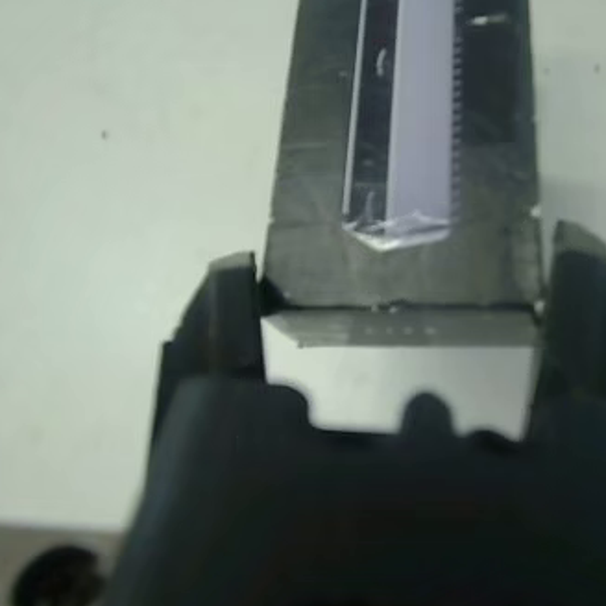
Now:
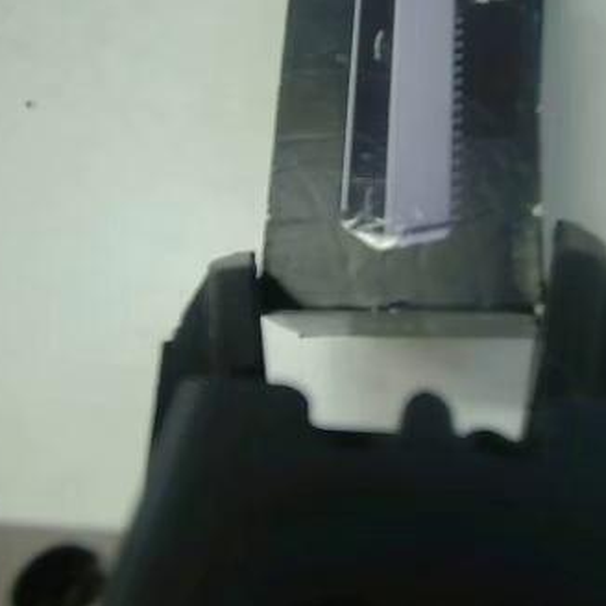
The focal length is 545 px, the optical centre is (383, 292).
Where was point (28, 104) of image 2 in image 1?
[95, 133]
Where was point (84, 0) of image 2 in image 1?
[151, 59]
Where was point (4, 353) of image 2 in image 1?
[52, 326]
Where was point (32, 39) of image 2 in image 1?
[103, 83]
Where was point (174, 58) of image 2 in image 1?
[221, 113]
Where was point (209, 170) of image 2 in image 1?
[241, 201]
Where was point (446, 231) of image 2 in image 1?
moved
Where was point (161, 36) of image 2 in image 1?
[213, 95]
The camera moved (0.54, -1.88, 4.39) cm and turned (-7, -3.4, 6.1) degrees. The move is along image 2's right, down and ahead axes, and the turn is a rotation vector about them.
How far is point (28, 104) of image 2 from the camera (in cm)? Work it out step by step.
Match in image 1: (95, 133)
Lens distortion: small
Corrected for the turn = (95, 133) rotated by (7, 3.4, -6.1) degrees = (106, 95)
Shift in x = 106 - 28 = 78 px
Pixels from centre = 106 - 383 = -277 px
Depth = (focal length · move right - pixels from centre · move ahead) / shift = (545 · 0.54 - (-277) · 4.39) / 78 = (294.3 - (-1216.03)) / 78 = 1510.33 / 78 = 19.4 cm
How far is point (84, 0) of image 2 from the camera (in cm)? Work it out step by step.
Match in image 1: (151, 59)
Lens distortion: small
Corrected for the turn = (151, 59) rotated by (7, 3.4, -6.1) degrees = (148, 9)
Shift in x = 148 - 84 = 64 px
Pixels from centre = 148 - 383 = -235 px
Depth = (focal length · move right - pixels from centre · move ahead) / shift = (545 · 0.54 - (-235) · 4.39) / 64 = (294.3 - (-1031.65)) / 64 = 1325.95 / 64 = 20.7 cm
